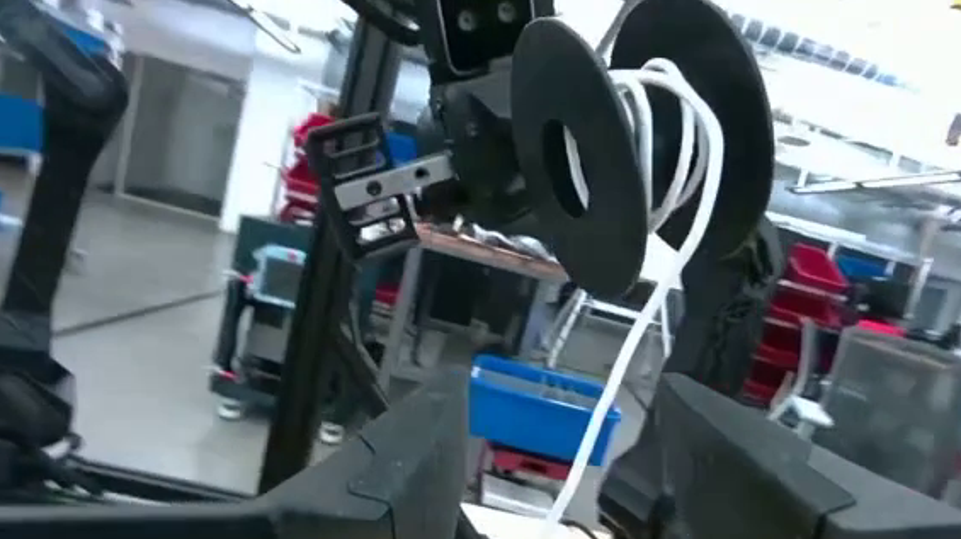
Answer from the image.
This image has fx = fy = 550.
For alignment with the small black reel seen at column 608, row 255, the direction of travel is right.
Along the gripper's pointing direction, the small black reel seen at column 608, row 255 lies ahead of the fingertips by 3.4 cm.
